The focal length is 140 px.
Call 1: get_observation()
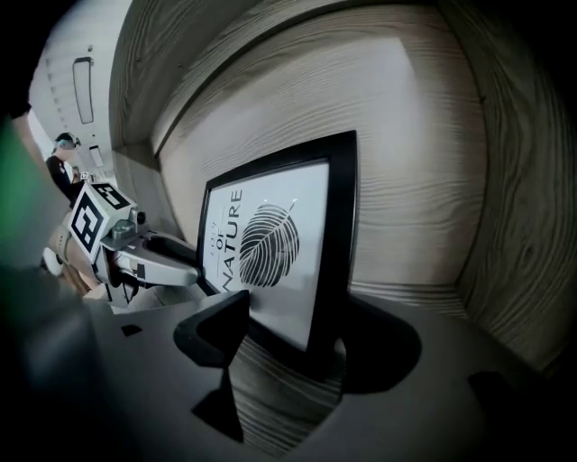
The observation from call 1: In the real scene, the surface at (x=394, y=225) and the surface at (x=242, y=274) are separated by 14 cm, point to point.
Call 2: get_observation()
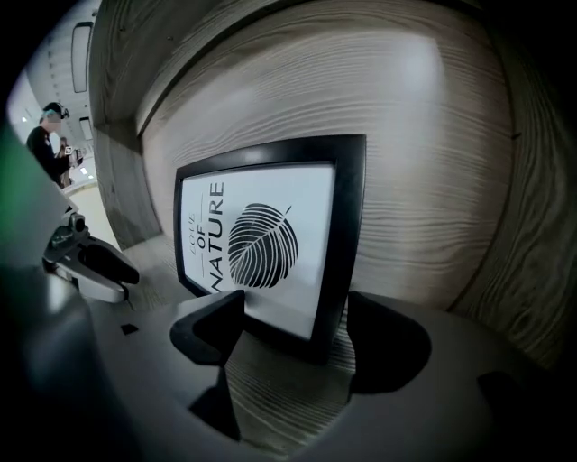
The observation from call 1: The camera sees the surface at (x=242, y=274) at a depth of 12 cm.
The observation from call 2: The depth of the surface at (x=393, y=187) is 7 cm.
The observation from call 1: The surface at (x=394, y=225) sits 9 cm from the camera.
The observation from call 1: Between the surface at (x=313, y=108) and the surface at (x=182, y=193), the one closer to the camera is the surface at (x=313, y=108).
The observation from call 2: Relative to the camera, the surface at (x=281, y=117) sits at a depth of 8 cm.
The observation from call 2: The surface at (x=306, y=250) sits 8 cm from the camera.
